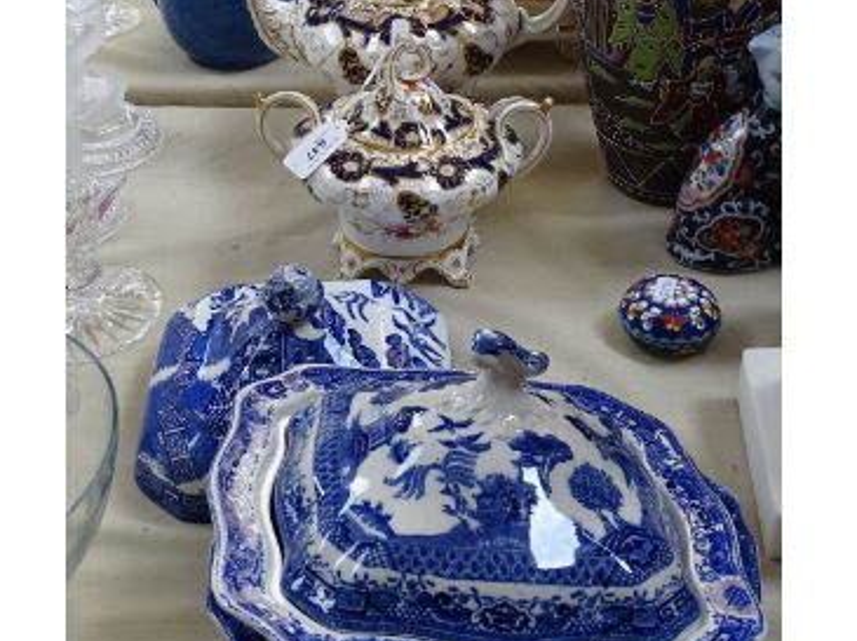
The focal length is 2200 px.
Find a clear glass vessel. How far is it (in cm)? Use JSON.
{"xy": [88, 447], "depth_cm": 114.5}
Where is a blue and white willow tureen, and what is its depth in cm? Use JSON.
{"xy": [477, 548], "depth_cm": 106.9}
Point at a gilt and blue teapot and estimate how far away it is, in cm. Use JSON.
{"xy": [400, 3], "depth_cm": 154.5}
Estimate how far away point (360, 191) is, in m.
1.421
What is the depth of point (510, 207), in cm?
157.1
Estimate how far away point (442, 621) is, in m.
1.062
